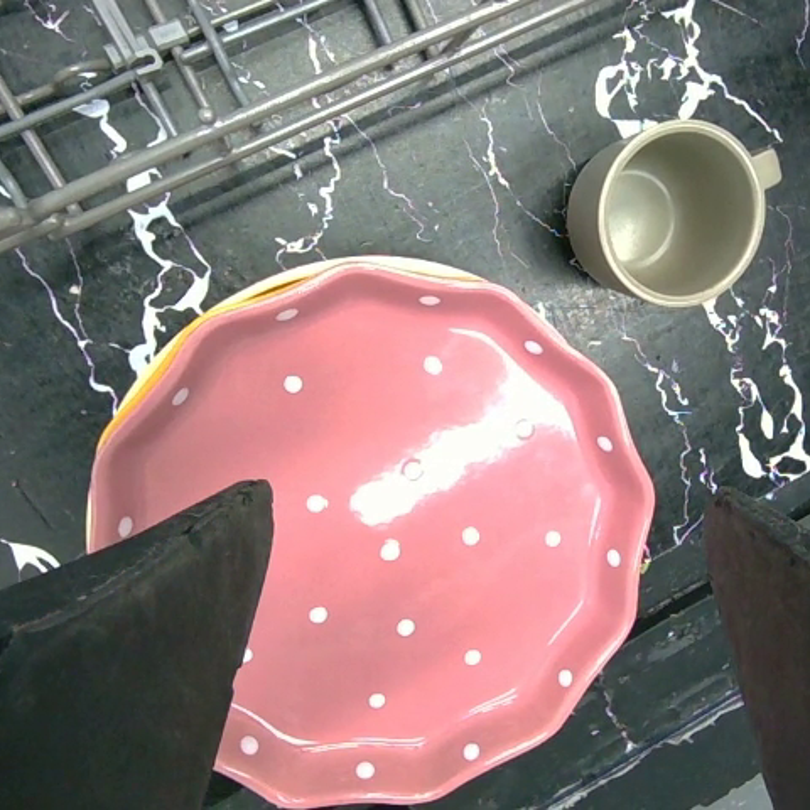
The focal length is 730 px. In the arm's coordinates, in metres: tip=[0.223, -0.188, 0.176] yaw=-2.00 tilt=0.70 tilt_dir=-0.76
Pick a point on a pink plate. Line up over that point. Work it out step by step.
Pink plate: pixel (387, 392)
Where the gripper would land: (401, 393)
Offset right in the picture ≈ -0.005 m
Offset up in the picture ≈ 0.000 m
Picture right, in the arm's axes = (cos(yaw), sin(yaw)) = (cos(-2.00), sin(-2.00)) = (-0.416, -0.909)
Picture up, in the arm's axes = (-sin(yaw), cos(yaw)) = (0.909, -0.416)
Move = offset right × picture right + offset up × picture up = -0.005 × (-0.416, -0.909) + 0.000 × (0.909, -0.416) = (0.002, 0.005) m
New position = tip + move = (0.223, -0.188) + (0.002, 0.005) = (0.225, -0.183) m
Length of the move = √(0.002² + 0.005²) = 0.005 m
Lined up before the move (within 0.02 m)? 0.005 < 0.02, so yes
